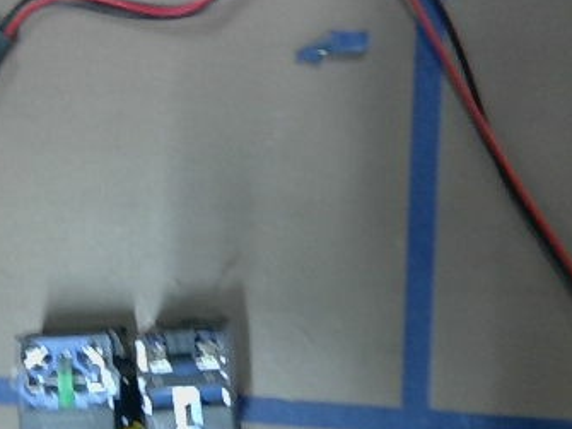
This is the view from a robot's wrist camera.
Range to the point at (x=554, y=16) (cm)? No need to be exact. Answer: 29
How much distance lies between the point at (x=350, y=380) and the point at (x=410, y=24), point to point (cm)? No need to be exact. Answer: 13
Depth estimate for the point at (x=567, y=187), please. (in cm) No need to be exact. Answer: 29
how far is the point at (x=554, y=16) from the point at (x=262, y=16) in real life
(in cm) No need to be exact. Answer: 10
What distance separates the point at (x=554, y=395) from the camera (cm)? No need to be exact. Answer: 29
